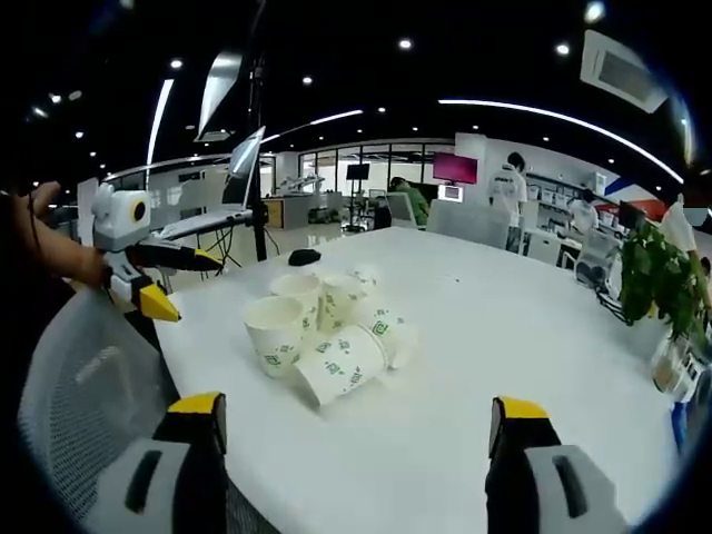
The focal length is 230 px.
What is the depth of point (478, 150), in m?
3.560
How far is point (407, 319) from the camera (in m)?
0.404
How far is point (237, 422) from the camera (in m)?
0.196
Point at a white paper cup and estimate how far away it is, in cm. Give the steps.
Pixel: (374, 314)
Edge pixels: (362, 300), (411, 357)
Size in the image = √((411 - 362)² + (357 - 300)²) = 75 px
Real size ≈ 10.0 cm
Distance from the camera = focal length · real size / size in the image = 230 · 10.0 / 75 = 30.7 cm
